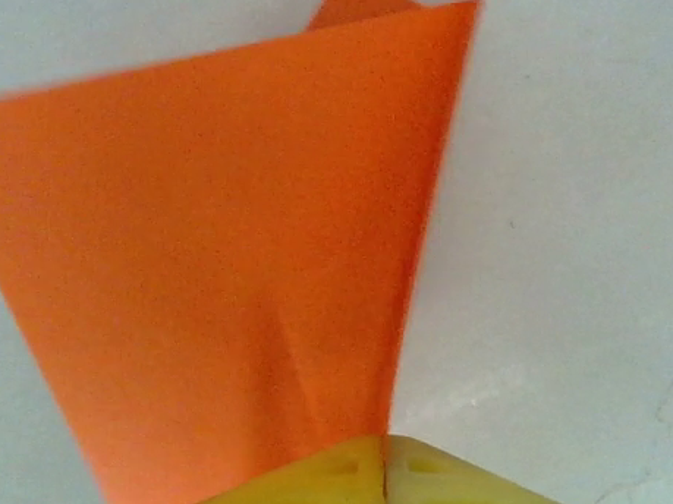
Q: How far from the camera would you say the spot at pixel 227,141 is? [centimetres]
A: Approximately 10.9 centimetres.
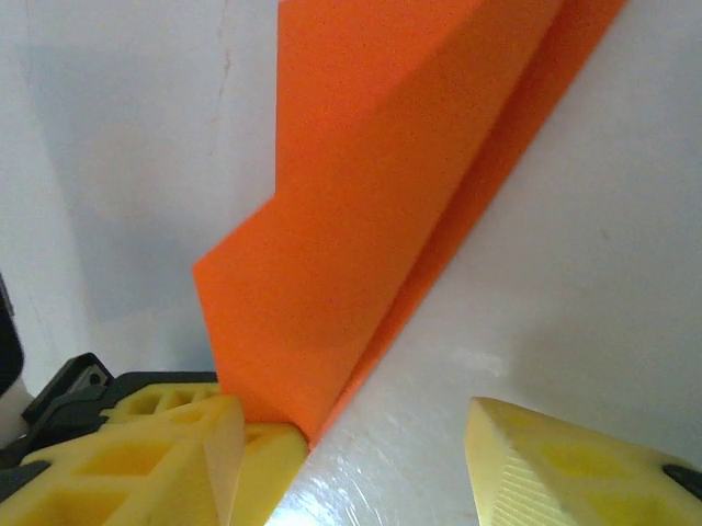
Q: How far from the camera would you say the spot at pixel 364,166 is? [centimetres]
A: Approximately 9.8 centimetres.
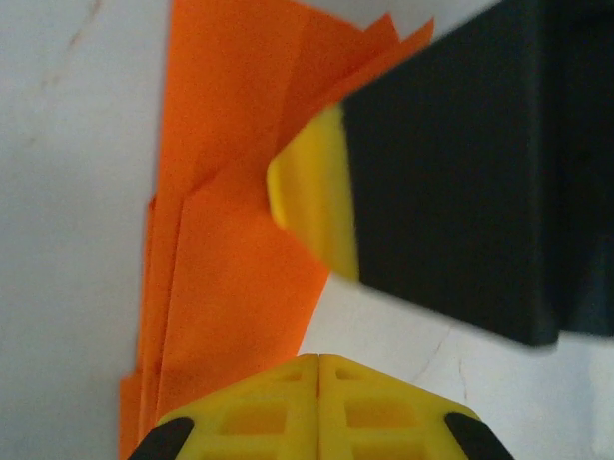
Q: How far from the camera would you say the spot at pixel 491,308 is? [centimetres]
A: Approximately 6.6 centimetres.
